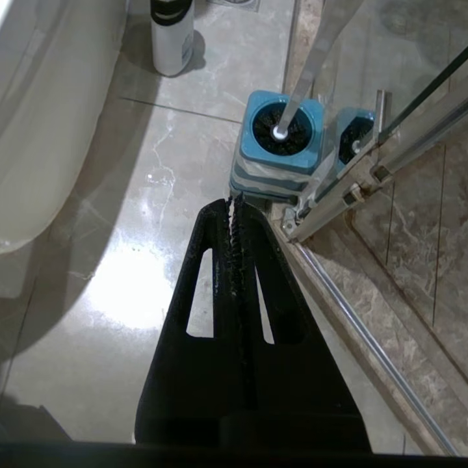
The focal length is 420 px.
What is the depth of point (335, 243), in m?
0.643
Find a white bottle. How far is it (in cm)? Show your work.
Pixel: (172, 35)
Edge pixels: (151, 38), (194, 38)
Span in pixels = 194 − 151 = 43 px
Actual span ≈ 7.2 cm
Distance = focal length × actual span / span in pixels = 420 × 7.2 / 43 = 70.3 cm
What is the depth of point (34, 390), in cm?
62.3
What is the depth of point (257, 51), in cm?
77.3
